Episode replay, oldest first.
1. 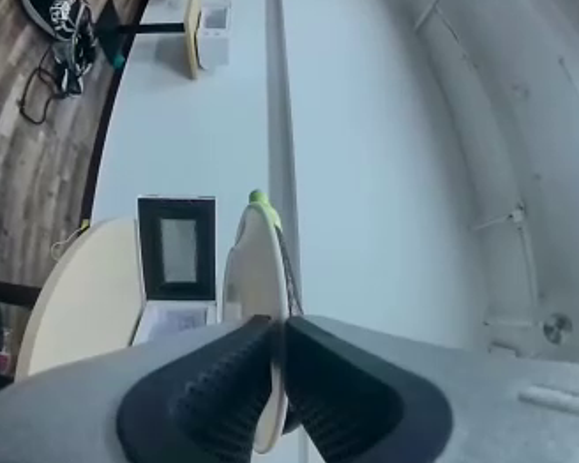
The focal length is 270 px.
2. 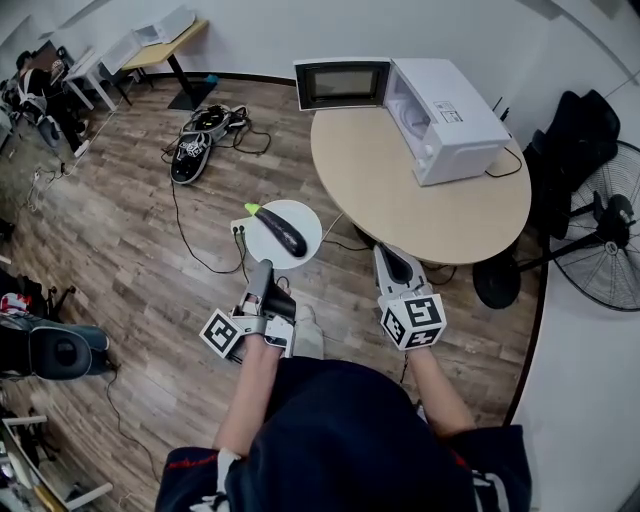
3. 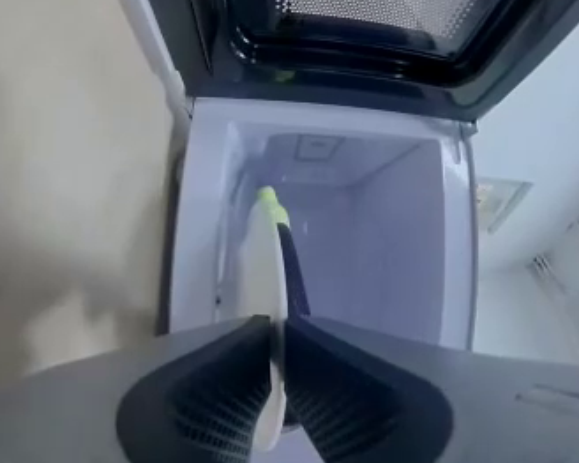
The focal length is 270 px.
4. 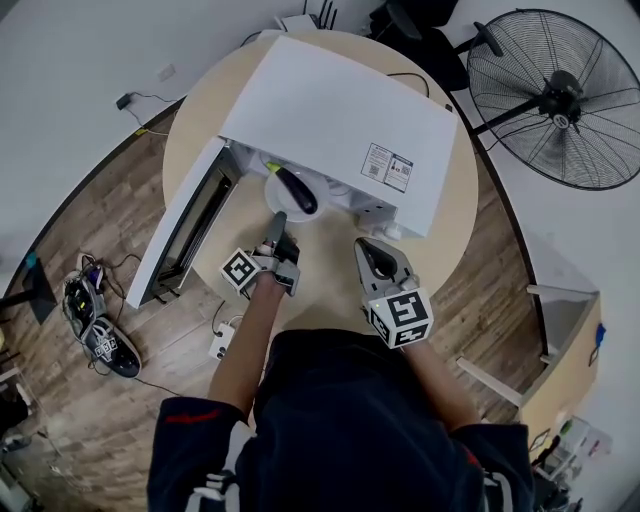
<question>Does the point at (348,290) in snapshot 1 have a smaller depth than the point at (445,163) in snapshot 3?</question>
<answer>No.</answer>
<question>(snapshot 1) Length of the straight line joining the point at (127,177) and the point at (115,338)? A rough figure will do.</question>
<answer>~1.4 m.</answer>
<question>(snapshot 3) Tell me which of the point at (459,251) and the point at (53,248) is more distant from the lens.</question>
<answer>The point at (459,251).</answer>
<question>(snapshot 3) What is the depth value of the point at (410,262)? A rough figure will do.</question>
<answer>~0.3 m.</answer>
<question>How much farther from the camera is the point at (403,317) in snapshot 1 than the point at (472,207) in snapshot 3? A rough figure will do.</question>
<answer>1.6 m.</answer>
